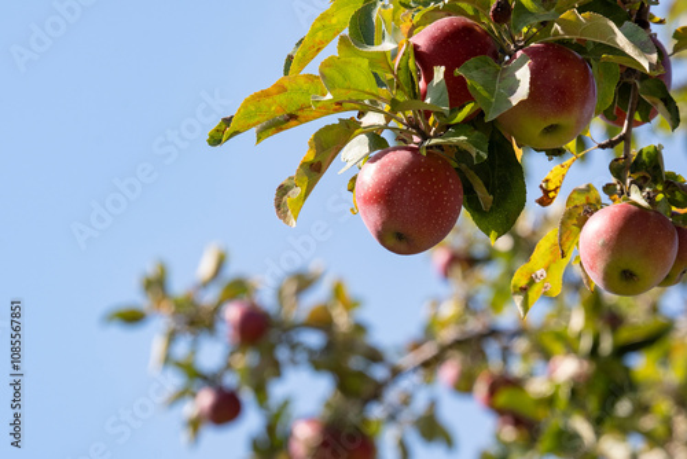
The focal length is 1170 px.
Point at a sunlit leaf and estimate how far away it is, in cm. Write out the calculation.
Location: (498, 187)
Edge pixels: (492, 242), (499, 132)
Size in the image = √((499 − 492)² + (242 − 132)²) = 110 px
True size ≈ 7.7 cm
Depth = focal length × true size / size in the image = 1170 × 7.7 / 110 = 81.9 cm
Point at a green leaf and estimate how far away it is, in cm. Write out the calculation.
Location: (276, 109)
Edge pixels: (209, 135), (326, 91)
Size in the image = √((326 − 209)² + (135 − 91)²) = 125 px
True size ≈ 8.5 cm
Depth = focal length × true size / size in the image = 1170 × 8.5 / 125 = 79.6 cm
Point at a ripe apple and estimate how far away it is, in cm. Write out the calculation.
Location: (408, 198)
Edge pixels: (370, 158), (444, 237)
Size in the image = √((444 − 370)² + (237 − 158)²) = 108 px
True size ≈ 7.3 cm
Depth = focal length × true size / size in the image = 1170 × 7.3 / 108 = 79.1 cm
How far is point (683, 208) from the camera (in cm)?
84.3
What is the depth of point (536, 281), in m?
0.857
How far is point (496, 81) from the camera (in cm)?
73.7
